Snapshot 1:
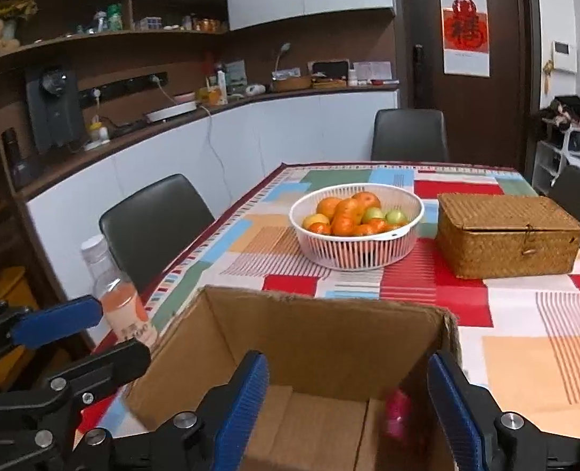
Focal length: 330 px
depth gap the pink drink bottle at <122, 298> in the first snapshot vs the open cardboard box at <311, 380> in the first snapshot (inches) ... 2.9
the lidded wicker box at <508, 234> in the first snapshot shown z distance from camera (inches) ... 16.9
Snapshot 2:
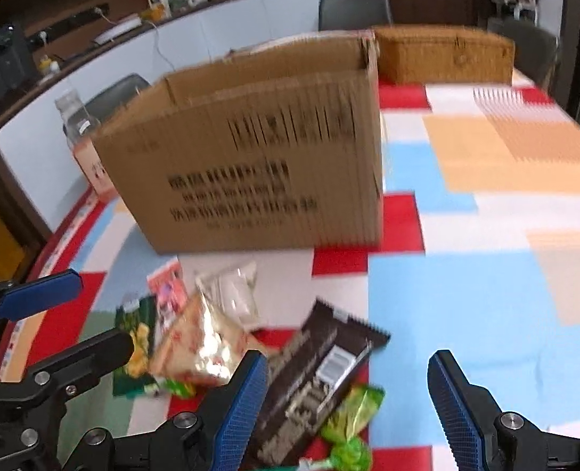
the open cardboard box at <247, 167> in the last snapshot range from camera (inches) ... 9.2
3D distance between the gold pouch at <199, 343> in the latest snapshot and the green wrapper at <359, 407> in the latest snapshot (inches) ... 4.2
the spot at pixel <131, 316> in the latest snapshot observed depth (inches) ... 10.6
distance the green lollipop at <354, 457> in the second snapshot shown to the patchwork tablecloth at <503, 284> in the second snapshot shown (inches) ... 6.9
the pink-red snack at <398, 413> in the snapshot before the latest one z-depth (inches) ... 10.5
